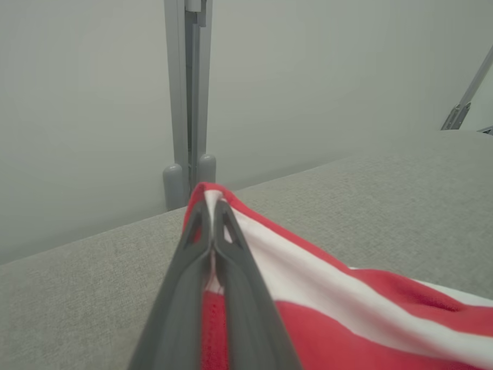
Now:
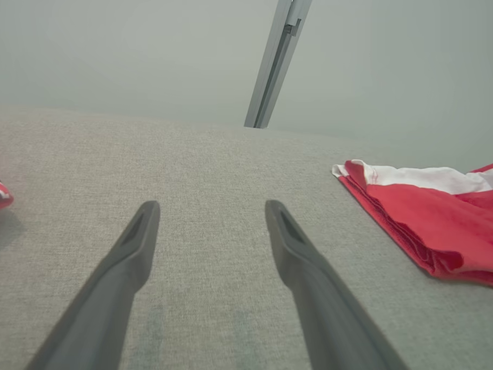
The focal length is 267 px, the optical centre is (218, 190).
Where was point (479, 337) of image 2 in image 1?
out of view
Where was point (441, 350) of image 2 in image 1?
out of view
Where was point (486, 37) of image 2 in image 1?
out of view
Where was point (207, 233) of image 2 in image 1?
out of view
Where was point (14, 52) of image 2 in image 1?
out of view
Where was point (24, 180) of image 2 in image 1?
out of view
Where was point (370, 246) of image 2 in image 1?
out of view
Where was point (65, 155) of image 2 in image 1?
out of view
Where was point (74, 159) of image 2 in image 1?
out of view
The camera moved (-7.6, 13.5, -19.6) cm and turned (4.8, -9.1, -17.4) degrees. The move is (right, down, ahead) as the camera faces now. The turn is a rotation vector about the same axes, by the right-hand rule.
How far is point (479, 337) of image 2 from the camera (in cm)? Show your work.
Match in image 1: out of view, so can't triangulate
Depth: about 17.3 cm
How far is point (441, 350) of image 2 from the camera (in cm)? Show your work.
Match in image 1: out of view, so can't triangulate
Depth: about 16.2 cm
